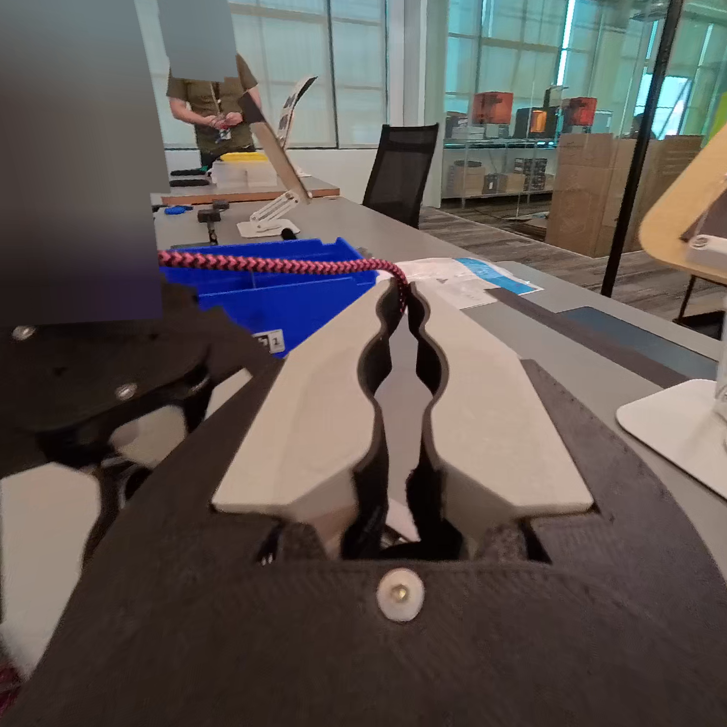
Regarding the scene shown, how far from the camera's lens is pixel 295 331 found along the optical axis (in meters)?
0.483

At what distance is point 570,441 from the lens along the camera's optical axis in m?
0.072

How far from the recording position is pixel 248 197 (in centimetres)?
171.0

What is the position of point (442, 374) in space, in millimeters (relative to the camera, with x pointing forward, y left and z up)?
(92, -19, -2)

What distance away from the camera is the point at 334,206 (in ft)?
5.138

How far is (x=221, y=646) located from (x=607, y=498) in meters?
0.058

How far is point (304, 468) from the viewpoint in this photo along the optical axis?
73 mm

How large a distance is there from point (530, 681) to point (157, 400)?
15.9 cm

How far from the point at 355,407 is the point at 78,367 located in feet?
0.412

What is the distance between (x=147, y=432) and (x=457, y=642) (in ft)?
0.526

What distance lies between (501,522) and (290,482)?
0.116 ft

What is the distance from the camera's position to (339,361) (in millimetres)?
95

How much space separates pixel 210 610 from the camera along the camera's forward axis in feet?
0.176

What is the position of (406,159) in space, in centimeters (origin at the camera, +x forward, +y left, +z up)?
(160.8, -18.9, 88.3)

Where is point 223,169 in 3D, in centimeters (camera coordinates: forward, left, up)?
(184.1, 64.3, 91.5)

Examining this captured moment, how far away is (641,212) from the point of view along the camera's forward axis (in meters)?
3.007

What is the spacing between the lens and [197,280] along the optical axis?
0.607 m
